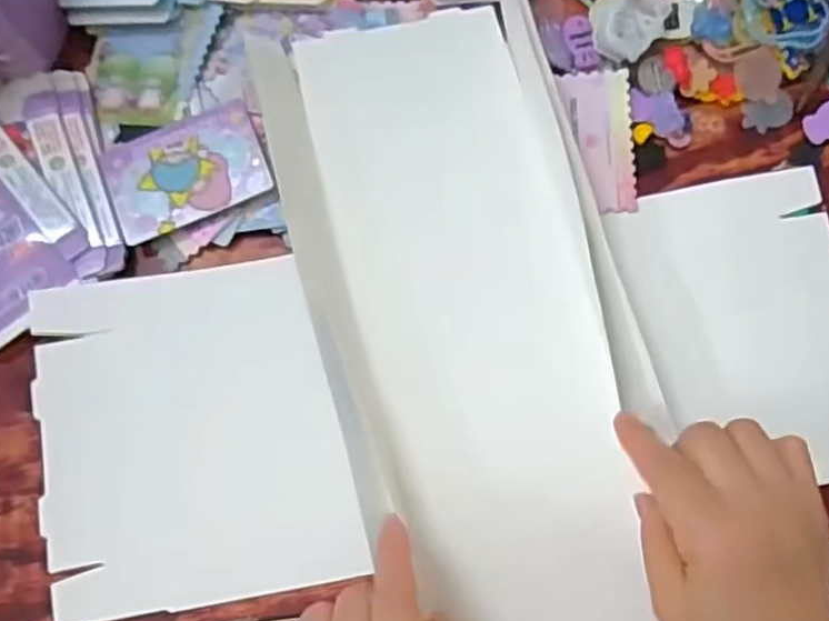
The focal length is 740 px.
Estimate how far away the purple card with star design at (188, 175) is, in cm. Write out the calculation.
Endpoints: (111, 199), (261, 146)
Real span ≈ 9.1 cm
Span in the image = sqrt((261 - 111)^2 + (199 - 146)^2) = 159 px
Depth = focal length * real span / span in the image = 740 * 9.1 / 159 = 42.4 cm
